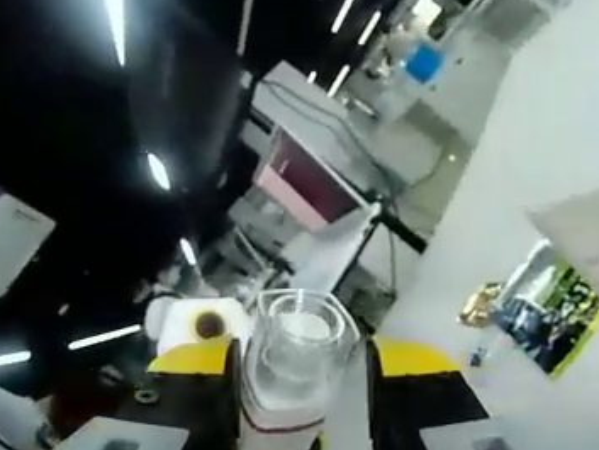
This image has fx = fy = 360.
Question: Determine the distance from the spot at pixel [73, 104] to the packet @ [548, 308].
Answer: 296.8 cm

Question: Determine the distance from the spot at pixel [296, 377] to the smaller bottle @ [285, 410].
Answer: 1.2 cm

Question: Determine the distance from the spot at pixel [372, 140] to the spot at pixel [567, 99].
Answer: 356.4 cm

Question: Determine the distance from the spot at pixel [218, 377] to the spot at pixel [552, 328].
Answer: 31.0 cm

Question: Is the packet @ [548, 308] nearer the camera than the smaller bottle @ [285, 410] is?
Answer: no

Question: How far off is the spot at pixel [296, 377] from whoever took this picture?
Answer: 10.4 cm

